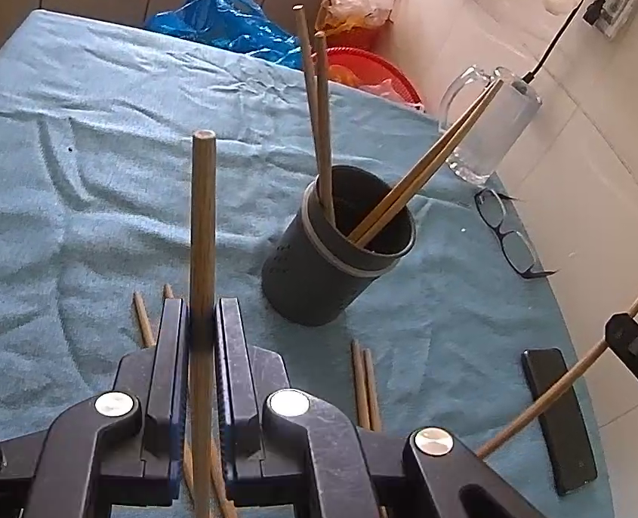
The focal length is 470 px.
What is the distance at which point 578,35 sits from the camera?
66.0cm

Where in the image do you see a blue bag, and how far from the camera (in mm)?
(221, 25), 841 mm

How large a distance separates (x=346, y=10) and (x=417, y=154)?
784mm

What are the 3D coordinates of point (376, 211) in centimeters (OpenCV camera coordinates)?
(4.3, -3.4, 34.0)

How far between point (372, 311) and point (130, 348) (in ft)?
0.68

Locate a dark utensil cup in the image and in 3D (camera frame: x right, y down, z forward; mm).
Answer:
(337, 256), at (12, -2, 300)

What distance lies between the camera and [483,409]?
1.290ft

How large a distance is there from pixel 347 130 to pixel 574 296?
454 mm

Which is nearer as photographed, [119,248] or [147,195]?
[119,248]

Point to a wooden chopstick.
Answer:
(203, 233)

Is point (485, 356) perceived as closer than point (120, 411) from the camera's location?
No

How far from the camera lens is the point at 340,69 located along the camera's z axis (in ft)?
3.32

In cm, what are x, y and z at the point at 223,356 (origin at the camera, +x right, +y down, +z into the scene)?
(-2.0, 2.2, 10.0)

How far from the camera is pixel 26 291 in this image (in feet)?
0.87

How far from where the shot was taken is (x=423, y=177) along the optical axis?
1.091 feet

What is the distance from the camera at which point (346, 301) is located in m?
0.34

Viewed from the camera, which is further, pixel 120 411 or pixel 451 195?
pixel 451 195

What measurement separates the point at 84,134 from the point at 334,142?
289 millimetres

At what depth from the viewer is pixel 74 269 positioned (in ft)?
0.96

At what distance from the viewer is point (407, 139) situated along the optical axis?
627 millimetres
